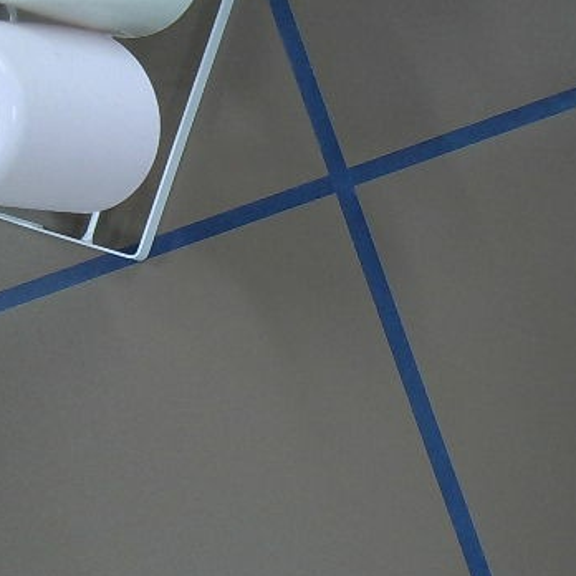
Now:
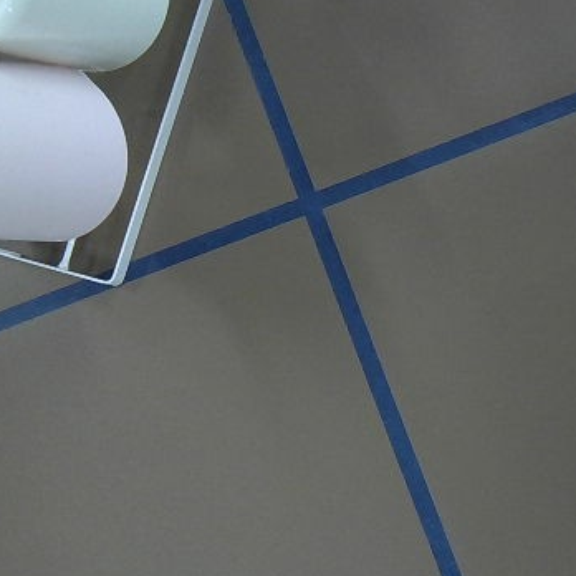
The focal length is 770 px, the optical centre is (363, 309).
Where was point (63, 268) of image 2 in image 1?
[87, 242]
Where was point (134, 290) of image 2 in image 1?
[159, 265]
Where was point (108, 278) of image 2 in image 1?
[132, 253]
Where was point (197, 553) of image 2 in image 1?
[219, 536]
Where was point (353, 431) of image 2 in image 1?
[380, 415]
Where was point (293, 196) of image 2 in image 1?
[324, 172]
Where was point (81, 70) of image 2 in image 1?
[112, 35]
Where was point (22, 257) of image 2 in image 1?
[45, 229]
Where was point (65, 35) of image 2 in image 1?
out of view
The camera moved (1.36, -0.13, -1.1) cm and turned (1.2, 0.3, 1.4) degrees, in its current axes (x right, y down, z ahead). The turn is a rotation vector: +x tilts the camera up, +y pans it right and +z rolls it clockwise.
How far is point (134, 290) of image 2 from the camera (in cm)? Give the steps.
Match in image 1: (159, 265)
Lens distortion: small
Without the rotation = (159, 265) rotated by (-1.2, -0.3, -1.4) degrees = (154, 286)
Disparity in x = 154 - 134 = 20 px
Pixels from centre = 154 - 363 = -209 px
Depth = (focal length * move right - pixels from centre * move ahead) / disparity = (770 * 1.36 - (-209) * (-1.1)) / 20 = (1047.2 - 229.9) / 20 = 817.3 / 20 = 40.9 cm
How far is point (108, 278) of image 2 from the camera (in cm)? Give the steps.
Match in image 1: (132, 253)
Lens distortion: small
Without the rotation = (132, 253) rotated by (-1.2, -0.3, -1.4) degrees = (127, 275)
Disparity in x = 127 - 108 = 19 px
Pixels from centre = 127 - 363 = -236 px
Depth = (focal length * move right - pixels from centre * move ahead) / disparity = (770 * 1.36 - (-236) * (-1.1)) / 19 = (1047.2 - 259.6) / 19 = 787.6 / 19 = 41.5 cm
